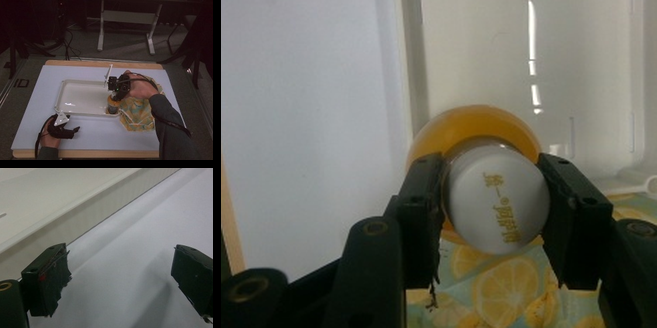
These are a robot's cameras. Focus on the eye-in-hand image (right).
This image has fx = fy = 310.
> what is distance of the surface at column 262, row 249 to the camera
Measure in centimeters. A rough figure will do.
Maybe 26 cm.
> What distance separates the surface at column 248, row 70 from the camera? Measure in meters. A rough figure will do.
Maybe 0.24 m.
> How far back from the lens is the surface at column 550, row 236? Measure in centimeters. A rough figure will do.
It's 9 cm away.
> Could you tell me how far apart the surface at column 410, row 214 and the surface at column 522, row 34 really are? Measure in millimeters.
approx 214 mm
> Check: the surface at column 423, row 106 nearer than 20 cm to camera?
No.
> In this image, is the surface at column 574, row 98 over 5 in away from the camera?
Yes.
